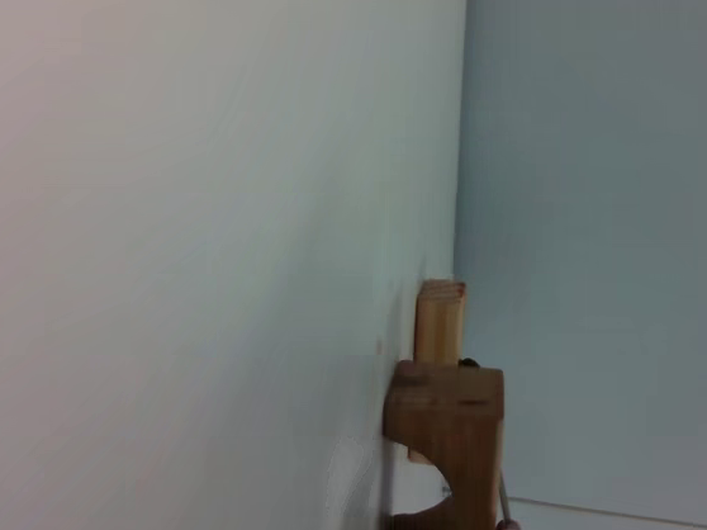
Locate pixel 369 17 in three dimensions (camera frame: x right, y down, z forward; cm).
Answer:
(0.3, -4.6, 14.3)

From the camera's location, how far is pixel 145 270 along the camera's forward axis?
0.06 meters

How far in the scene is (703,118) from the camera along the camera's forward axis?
0.45 m

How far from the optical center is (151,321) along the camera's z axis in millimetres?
59

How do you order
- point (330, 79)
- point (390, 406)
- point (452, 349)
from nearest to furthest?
point (330, 79) → point (390, 406) → point (452, 349)

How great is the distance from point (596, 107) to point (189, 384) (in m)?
0.44

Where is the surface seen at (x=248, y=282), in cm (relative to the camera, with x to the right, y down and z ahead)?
(-1.1, 0.2, 8.2)

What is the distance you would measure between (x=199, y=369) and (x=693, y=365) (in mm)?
512

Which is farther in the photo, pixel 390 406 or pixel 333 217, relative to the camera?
pixel 390 406

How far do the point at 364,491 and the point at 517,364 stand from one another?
394 mm

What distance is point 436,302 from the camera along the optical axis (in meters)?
0.27

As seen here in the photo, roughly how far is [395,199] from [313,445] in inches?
3.63

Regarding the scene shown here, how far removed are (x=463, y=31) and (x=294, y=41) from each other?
37.4cm

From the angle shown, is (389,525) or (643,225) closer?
(389,525)

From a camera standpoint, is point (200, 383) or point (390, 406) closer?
point (200, 383)

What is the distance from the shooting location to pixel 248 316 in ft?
0.27

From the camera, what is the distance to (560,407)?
55.9 cm

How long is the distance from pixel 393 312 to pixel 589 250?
1.073 feet

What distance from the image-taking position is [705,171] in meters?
0.46

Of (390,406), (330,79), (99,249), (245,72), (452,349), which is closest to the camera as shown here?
(99,249)

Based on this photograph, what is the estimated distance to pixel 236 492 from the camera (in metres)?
0.08

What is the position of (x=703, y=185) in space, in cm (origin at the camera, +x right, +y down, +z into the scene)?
(21.1, -4.8, 46.6)

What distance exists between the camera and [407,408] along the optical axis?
0.643ft
